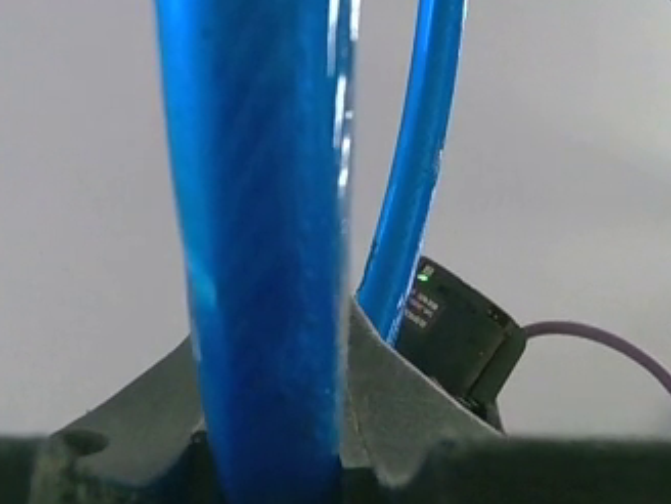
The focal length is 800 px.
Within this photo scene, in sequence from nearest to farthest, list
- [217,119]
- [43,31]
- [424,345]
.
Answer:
[217,119] < [424,345] < [43,31]

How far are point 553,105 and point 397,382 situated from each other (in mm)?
776

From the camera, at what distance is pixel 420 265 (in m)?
0.385

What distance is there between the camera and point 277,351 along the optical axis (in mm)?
75

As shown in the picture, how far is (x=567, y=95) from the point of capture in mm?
823

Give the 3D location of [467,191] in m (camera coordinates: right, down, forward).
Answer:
(0.133, -0.062, 0.809)

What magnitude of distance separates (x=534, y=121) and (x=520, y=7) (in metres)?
0.118

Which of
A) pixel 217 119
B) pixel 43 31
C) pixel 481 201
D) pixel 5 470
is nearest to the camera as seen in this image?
pixel 5 470

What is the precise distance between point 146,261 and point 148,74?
7.08 inches

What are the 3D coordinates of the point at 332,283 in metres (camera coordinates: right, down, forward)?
(0.000, 0.003, 0.076)

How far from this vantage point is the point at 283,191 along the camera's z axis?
0.068 metres

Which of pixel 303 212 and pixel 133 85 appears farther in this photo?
pixel 133 85

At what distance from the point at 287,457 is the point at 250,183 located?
2.9cm

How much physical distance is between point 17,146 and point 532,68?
517 mm

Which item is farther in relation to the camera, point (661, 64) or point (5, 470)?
point (661, 64)

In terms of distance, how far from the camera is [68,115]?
740mm

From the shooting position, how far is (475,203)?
812 mm

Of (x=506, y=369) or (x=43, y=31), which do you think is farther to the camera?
(x=43, y=31)

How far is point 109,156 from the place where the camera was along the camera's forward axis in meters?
0.751

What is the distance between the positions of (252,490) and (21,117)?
28.86 inches

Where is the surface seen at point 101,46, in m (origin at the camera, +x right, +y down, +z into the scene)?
(-0.224, -0.197, 0.740)

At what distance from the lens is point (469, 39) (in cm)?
79.5

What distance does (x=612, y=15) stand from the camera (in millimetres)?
826
